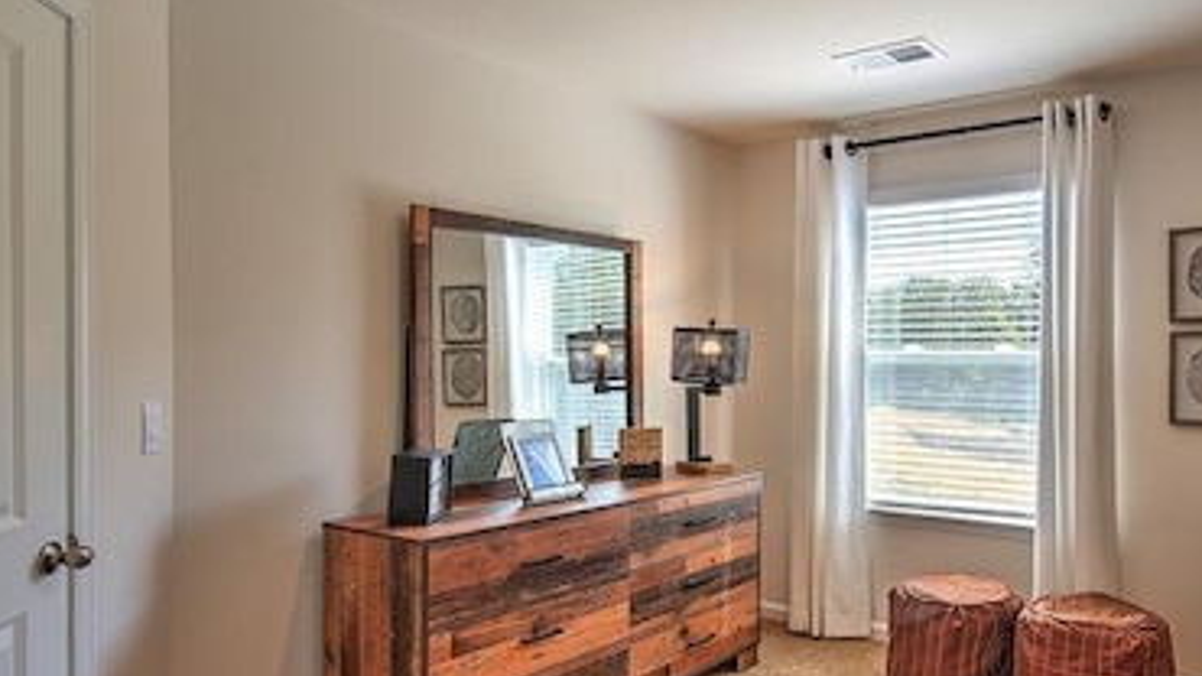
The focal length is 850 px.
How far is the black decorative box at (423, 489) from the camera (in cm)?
249.4
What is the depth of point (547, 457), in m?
2.94
